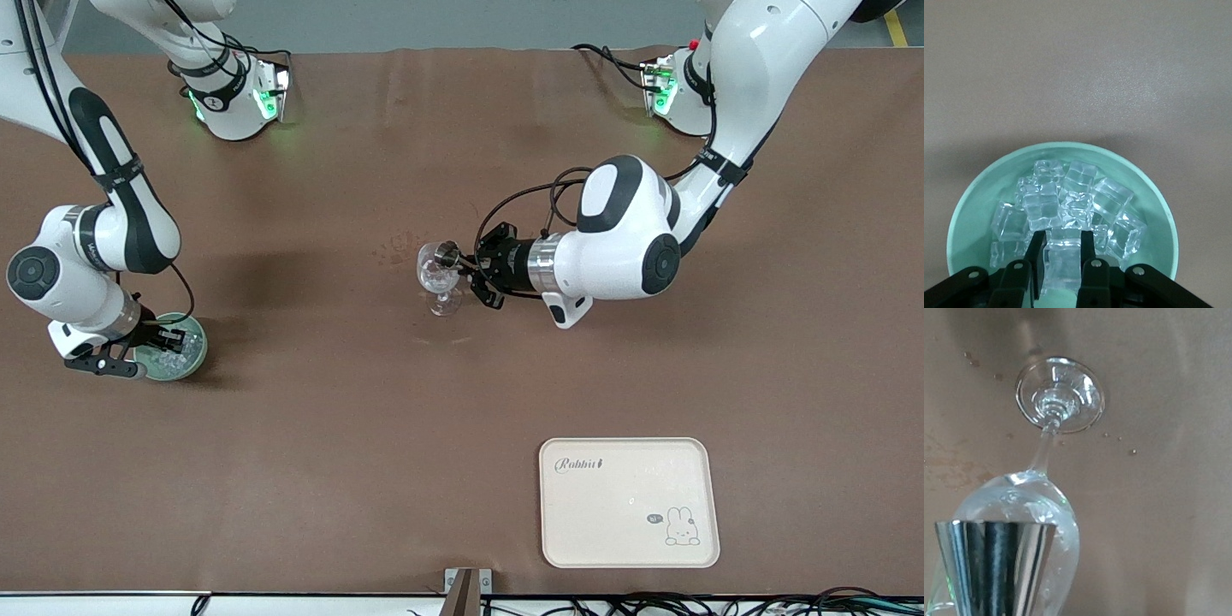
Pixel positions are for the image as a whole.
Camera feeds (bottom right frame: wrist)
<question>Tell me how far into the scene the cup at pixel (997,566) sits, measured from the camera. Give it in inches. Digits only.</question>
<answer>5.0</answer>
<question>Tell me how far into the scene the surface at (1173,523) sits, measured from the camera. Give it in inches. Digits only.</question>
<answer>16.6</answer>
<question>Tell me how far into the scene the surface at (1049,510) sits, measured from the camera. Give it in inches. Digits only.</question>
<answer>8.8</answer>
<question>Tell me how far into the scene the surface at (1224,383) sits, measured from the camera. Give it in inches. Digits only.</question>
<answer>12.1</answer>
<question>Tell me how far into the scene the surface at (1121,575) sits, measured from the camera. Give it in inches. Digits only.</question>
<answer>19.9</answer>
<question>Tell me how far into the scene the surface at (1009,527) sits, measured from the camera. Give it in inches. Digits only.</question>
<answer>5.0</answer>
